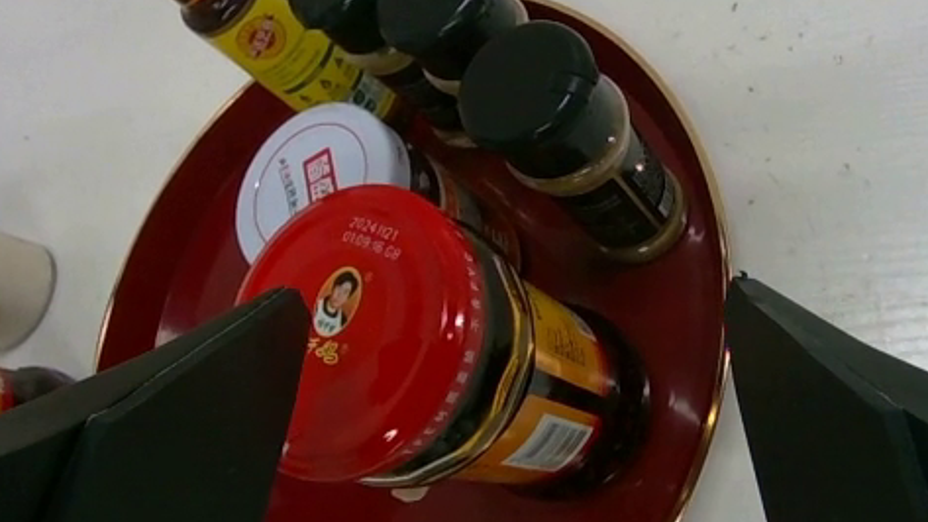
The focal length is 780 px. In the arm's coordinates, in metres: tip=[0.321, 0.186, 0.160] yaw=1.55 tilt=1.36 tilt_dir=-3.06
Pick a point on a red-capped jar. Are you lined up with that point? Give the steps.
Red-capped jar: at (446, 369)
Going straight down, the gripper lands at: (697, 417)
Offset right in the image ≈ -0.017 m
Offset up in the image ≈ -0.010 m, ignoring height (the point only appears above the landing spot because of the viewpoint)
Image right, in the arm's axes = (cos(yaw), sin(yaw)) = (cos(1.55), sin(1.55)) = (0.021, 1.000)
Image up, in the arm's axes = (-sin(yaw), cos(yaw)) = (-1.000, 0.021)
Move = offset right * image right + offset up * image up = -0.017 * (0.021, 1.000) + (-0.010) * (-1.000, 0.021) = (0.010, -0.017) m
Target = tip + move = (0.321, 0.186) + (0.010, -0.017) = (0.331, 0.169) m
Distance to move = sqrt(0.010^2 + (-0.017)^2) = 0.01972 m
Lined up (within 0.02 m)? 0.01972 < 0.02, so yes
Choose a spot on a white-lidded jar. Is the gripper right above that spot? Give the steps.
White-lidded jar: at (332, 146)
Going straight down, the gripper lands at: (697, 417)
Offset right in the image ≈ -0.084 m
Offset up in the image ≈ 0.076 m
Image right, in the arm's axes = (cos(yaw), sin(yaw)) = (cos(1.55), sin(1.55)) = (0.021, 1.000)
Image up, in the arm's axes = (-sin(yaw), cos(yaw)) = (-1.000, 0.021)
Move = offset right * image right + offset up * image up = -0.084 * (0.021, 1.000) + 0.076 * (-1.000, 0.021) = (-0.078, -0.082) m
Target = tip + move = (0.321, 0.186) + (-0.078, -0.082) = (0.243, 0.104) m
Distance to move = sqrt((-0.078)^2 + (-0.082)^2) = 0.113 m
Lined up (within 0.02 m)? 0.113 >= 0.02, so no
